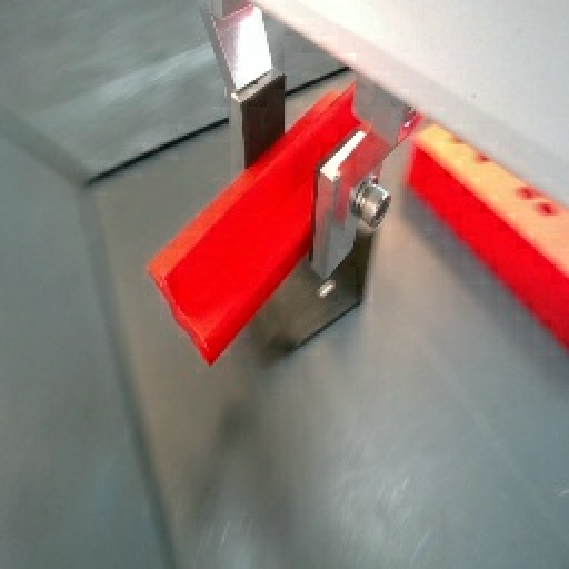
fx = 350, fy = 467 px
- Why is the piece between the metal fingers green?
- It isn't green; it's red.
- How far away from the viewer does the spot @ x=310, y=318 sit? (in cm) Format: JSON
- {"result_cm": 32.8}
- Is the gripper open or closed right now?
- It is closed around a piece it's holding between its fingers.
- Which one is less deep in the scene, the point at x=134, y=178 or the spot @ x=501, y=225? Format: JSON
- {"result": "spot @ x=501, y=225"}
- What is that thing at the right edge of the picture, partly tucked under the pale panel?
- A block with small holes along its top
